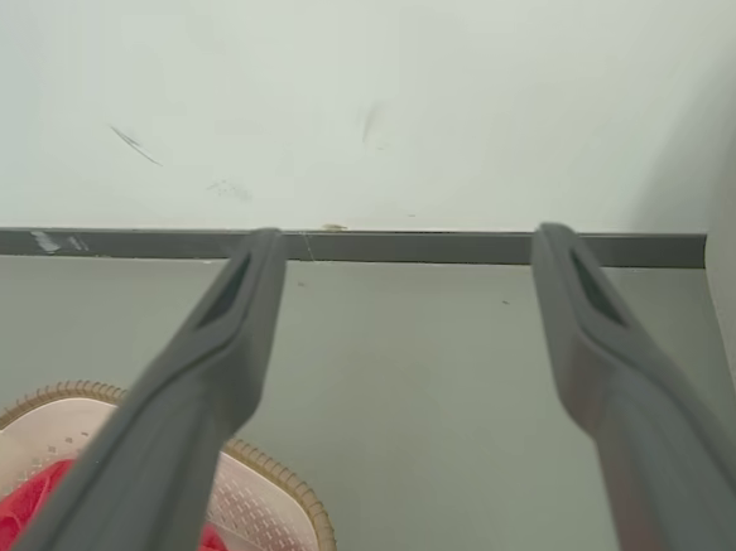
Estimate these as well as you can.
I'd like the distance from the camera to the point at <511, 378>.
A) 10.9 inches B) 5.2 inches C) 22.5 inches D) 46.8 inches
C
Is the point at <39, 373> less than 10 inches out from the lens?
A) Yes B) No
B
The point at <245, 129> or the point at <51, 235>: which one is farther away from the camera?
A) the point at <51, 235> B) the point at <245, 129>
A
Find the depth of the point at <225, 419>.
A) 3.4 inches B) 15.3 inches C) 7.2 inches
A
nearer the camera? the point at <278, 497> or the point at <253, 67>
A) the point at <278, 497> B) the point at <253, 67>
A
